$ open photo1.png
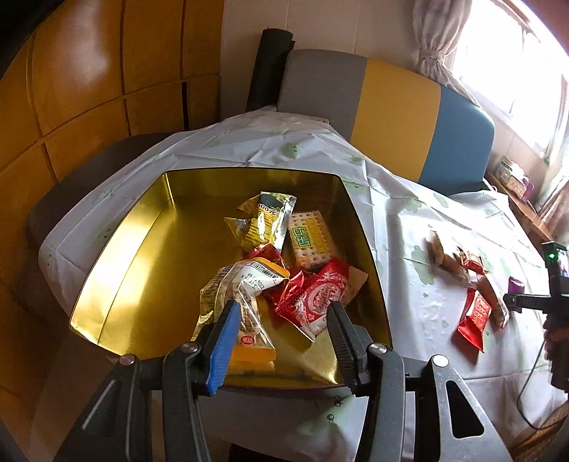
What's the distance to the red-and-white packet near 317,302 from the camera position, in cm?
Around 19.1 centimetres

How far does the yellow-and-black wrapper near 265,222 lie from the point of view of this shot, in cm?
Around 24.8 centimetres

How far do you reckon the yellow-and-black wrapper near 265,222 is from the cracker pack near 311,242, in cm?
Around 5.7 centimetres

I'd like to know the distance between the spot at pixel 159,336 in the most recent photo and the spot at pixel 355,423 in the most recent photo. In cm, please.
Around 19.8 centimetres

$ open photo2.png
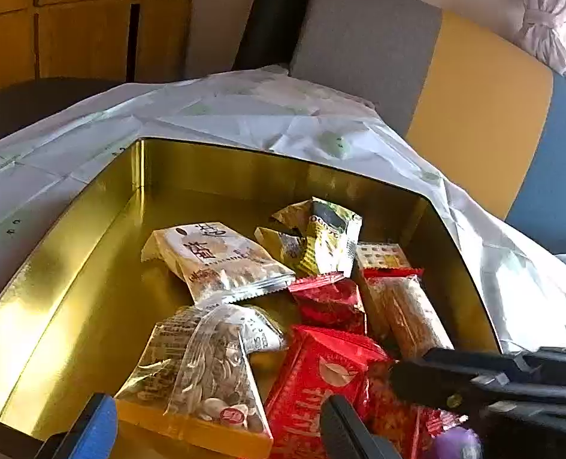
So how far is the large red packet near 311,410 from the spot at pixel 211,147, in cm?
Around 23.9 centimetres

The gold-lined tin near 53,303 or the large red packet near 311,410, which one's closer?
The large red packet

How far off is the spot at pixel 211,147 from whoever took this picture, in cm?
Around 31.8 centimetres

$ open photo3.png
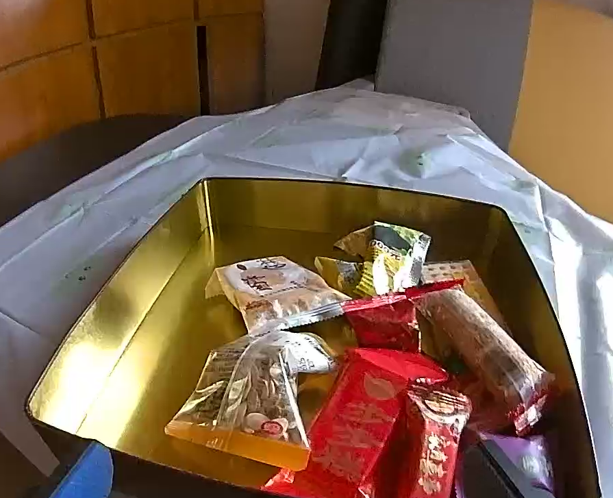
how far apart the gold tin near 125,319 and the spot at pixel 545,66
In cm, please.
Around 105.4 centimetres

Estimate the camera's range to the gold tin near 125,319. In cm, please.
Around 26.0 centimetres

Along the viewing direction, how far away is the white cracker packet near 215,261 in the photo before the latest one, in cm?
Around 22.1 centimetres

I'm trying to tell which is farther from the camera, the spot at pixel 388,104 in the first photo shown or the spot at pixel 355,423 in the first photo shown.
The spot at pixel 388,104 in the first photo shown

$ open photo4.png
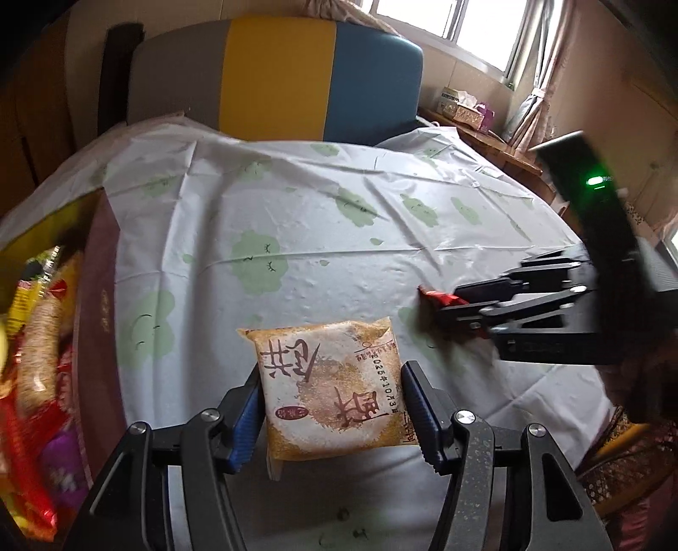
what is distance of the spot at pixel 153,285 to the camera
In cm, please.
Around 16.4 centimetres

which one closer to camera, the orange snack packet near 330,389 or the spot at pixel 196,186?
The orange snack packet near 330,389

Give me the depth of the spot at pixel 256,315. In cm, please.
Around 16.7 centimetres

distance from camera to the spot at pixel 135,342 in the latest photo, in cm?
Around 13.5 centimetres

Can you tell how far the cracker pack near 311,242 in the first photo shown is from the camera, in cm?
Around 24.8 centimetres

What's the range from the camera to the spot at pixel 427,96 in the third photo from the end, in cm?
Around 94.1 centimetres

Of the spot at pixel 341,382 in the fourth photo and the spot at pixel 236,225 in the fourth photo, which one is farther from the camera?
The spot at pixel 236,225 in the fourth photo

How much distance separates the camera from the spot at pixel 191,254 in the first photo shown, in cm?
Around 24.9 centimetres

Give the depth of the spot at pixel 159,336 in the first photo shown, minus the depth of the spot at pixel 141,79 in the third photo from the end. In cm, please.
-95.0 centimetres

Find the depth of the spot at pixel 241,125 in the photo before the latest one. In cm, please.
Around 66.5 centimetres

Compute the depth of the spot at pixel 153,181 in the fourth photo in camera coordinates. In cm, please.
Around 24.9 centimetres

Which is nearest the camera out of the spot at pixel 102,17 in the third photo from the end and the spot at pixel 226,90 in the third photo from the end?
The spot at pixel 226,90 in the third photo from the end

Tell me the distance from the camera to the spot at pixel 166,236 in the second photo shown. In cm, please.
Around 23.3 centimetres

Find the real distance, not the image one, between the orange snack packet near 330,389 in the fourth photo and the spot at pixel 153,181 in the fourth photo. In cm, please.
Around 33.1 centimetres

